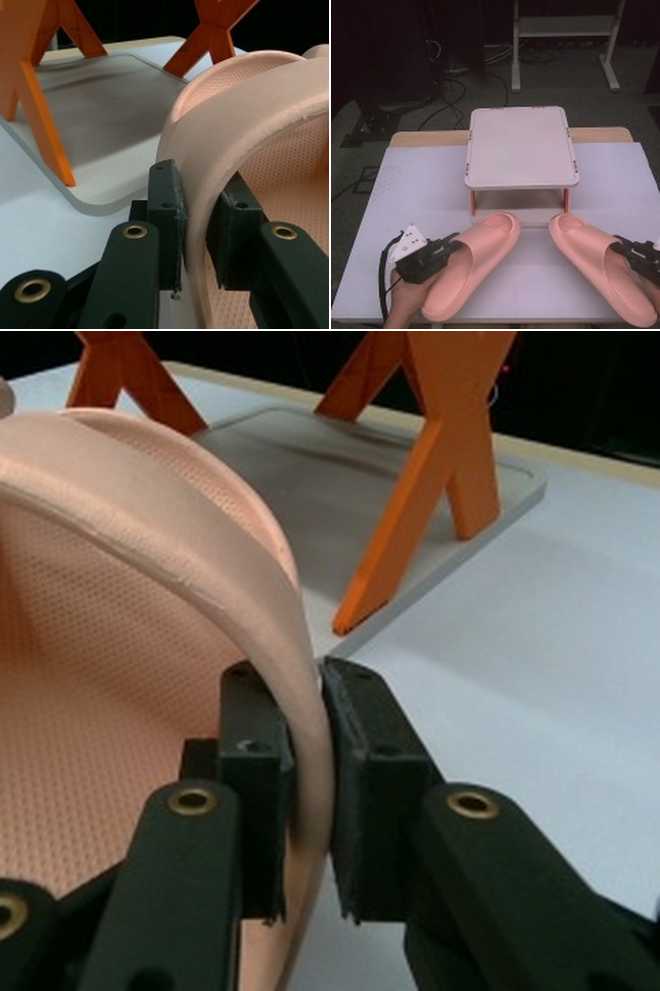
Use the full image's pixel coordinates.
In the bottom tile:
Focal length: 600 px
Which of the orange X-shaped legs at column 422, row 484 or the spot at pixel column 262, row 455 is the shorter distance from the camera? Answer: orange X-shaped legs at column 422, row 484
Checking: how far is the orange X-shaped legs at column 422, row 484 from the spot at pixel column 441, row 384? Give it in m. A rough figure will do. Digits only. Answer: 0.04
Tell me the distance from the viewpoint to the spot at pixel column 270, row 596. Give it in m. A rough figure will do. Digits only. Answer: 0.09
